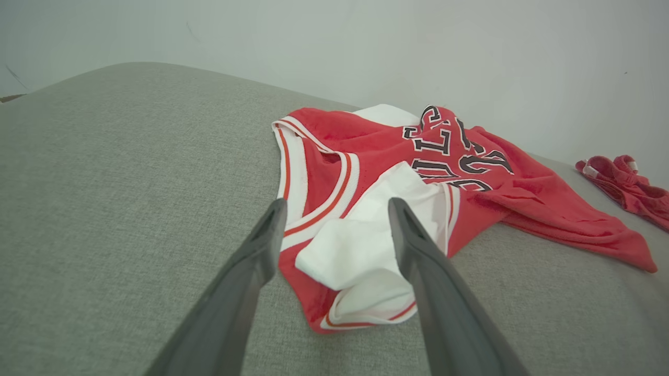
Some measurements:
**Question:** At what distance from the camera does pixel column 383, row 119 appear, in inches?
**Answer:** 12.1

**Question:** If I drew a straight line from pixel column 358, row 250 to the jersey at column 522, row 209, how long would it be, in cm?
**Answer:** 16.5

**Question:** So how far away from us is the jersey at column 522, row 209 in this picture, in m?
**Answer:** 0.214

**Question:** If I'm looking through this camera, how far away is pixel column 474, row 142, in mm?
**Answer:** 325

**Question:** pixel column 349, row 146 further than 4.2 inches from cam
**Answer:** yes

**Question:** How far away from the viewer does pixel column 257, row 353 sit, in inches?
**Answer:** 4.9

